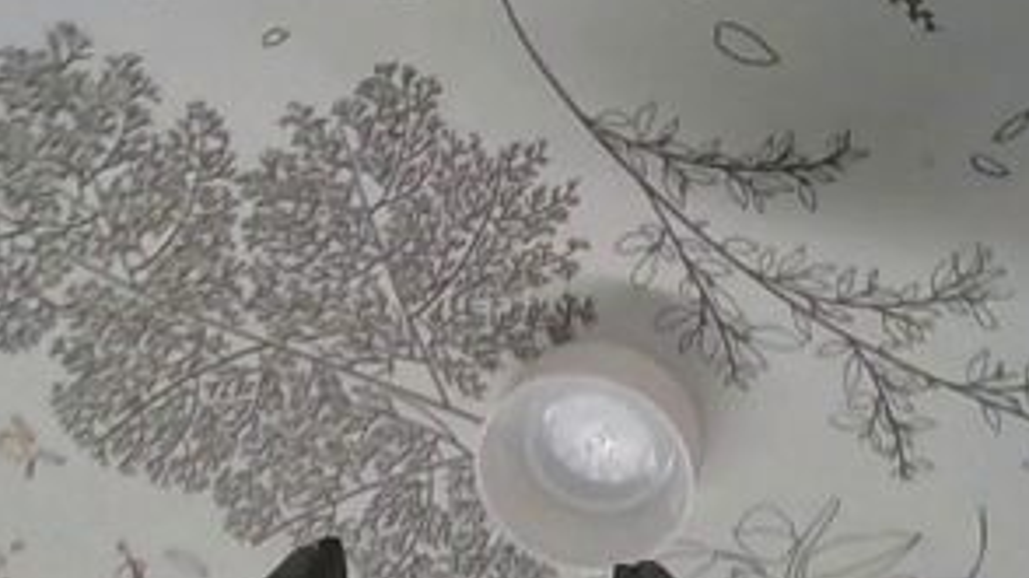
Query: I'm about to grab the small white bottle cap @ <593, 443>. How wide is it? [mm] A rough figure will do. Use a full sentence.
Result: In reality, the small white bottle cap @ <593, 443> is 33 millimeters wide.
